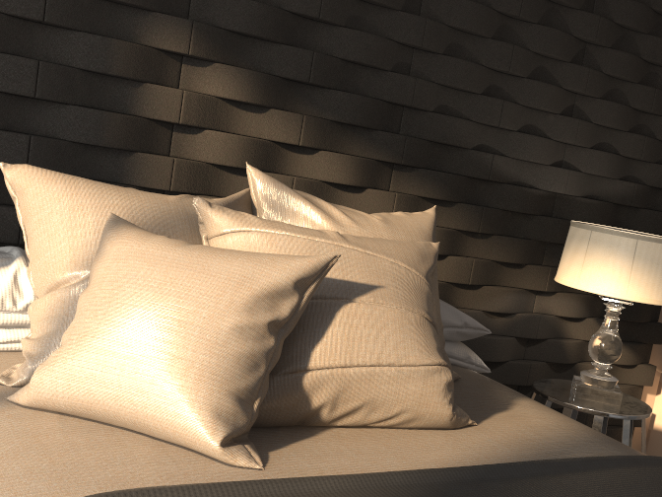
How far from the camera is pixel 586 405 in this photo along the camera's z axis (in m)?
3.00

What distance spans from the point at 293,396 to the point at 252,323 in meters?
0.21

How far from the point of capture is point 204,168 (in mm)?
2687

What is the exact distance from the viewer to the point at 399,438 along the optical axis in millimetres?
1832

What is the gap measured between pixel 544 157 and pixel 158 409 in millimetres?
2205

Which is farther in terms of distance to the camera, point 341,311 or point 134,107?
point 134,107

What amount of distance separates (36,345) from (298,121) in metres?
1.25

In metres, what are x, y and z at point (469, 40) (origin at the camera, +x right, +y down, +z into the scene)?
(0.50, -0.74, 3.10)

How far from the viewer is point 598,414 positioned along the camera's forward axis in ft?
9.67

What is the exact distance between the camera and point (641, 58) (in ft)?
11.6

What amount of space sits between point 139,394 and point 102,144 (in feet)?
3.73

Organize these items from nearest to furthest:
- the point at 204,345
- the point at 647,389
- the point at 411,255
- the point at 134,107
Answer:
the point at 204,345, the point at 411,255, the point at 134,107, the point at 647,389

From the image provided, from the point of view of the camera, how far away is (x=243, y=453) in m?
1.54

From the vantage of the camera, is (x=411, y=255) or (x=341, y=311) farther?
(x=411, y=255)

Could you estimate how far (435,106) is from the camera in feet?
10.1

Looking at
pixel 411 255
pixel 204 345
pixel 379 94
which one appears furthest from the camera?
pixel 379 94

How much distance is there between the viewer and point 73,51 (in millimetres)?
2455

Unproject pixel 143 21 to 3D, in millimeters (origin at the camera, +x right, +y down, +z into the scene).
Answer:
(-526, -640, 2536)

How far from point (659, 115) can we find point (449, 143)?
1.13 metres

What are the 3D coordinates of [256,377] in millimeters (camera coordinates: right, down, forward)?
(-137, 238, 1610)

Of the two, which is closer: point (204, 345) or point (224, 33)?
point (204, 345)

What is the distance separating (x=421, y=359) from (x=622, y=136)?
6.85ft

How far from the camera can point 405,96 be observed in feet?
9.75
